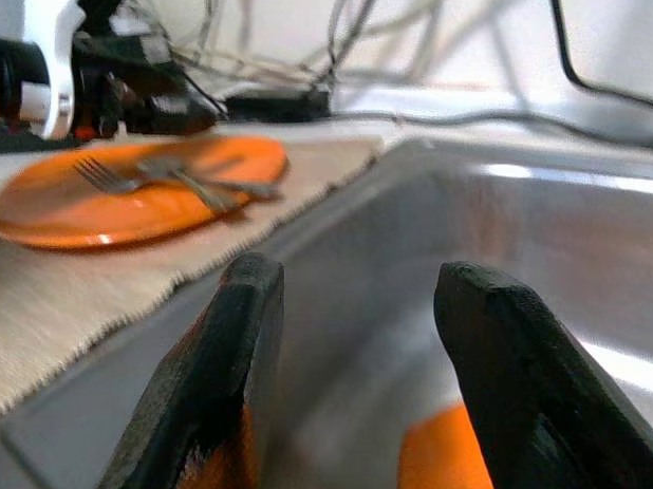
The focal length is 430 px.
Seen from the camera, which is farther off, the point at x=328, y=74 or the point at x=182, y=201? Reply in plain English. The point at x=328, y=74, by depth.
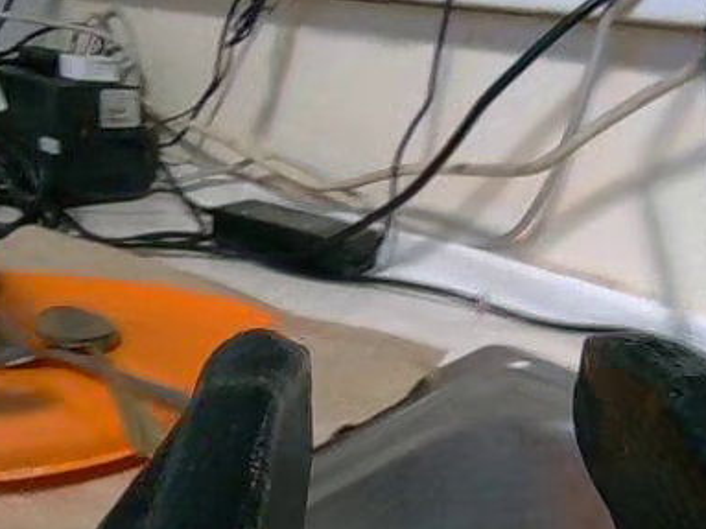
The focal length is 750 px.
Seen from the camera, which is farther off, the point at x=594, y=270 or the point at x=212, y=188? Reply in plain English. The point at x=212, y=188, by depth.
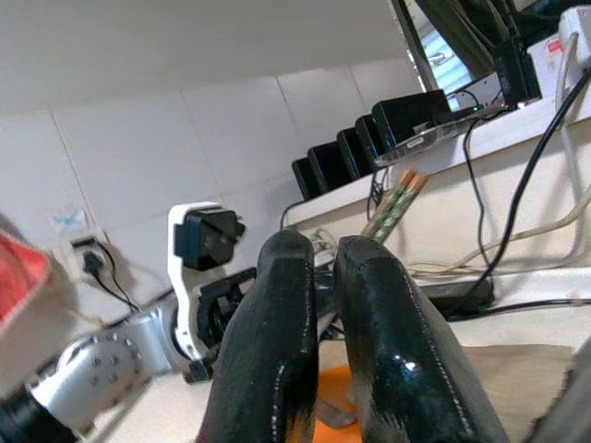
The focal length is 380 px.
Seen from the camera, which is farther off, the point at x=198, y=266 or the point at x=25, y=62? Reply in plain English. The point at x=25, y=62, by depth.
